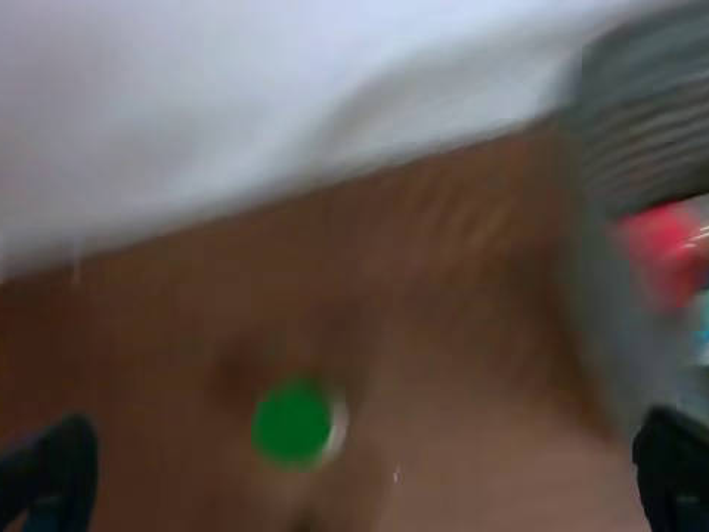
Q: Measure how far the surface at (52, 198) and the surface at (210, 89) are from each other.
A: 0.242 metres
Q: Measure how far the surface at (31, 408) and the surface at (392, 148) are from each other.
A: 0.512 metres
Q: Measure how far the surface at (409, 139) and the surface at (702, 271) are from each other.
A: 0.320 metres
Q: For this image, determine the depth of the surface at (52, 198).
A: 0.535 metres
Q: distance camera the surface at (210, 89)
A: 0.420 metres
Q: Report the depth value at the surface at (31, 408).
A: 0.580 metres
